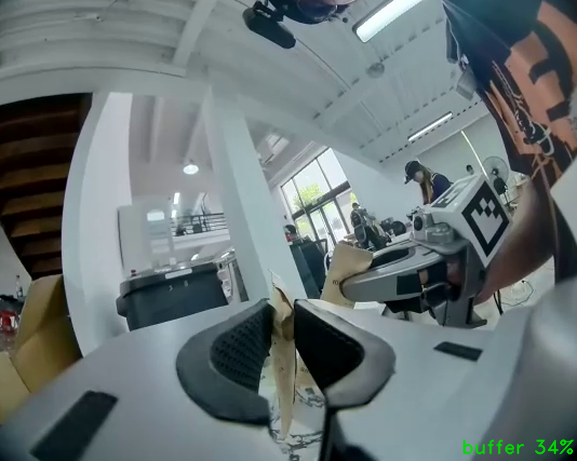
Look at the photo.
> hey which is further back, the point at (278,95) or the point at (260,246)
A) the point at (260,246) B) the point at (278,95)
B
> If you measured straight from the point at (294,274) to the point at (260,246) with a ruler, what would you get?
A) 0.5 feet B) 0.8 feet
B
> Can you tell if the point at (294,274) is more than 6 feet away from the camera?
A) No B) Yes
A
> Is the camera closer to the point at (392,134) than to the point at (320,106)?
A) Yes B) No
B
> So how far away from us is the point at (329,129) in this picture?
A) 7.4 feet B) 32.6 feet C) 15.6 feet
A
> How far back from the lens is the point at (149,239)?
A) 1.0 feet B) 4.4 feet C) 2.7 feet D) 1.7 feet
B
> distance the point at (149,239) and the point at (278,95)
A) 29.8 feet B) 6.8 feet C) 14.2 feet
B
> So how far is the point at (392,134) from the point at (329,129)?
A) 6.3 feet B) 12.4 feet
A
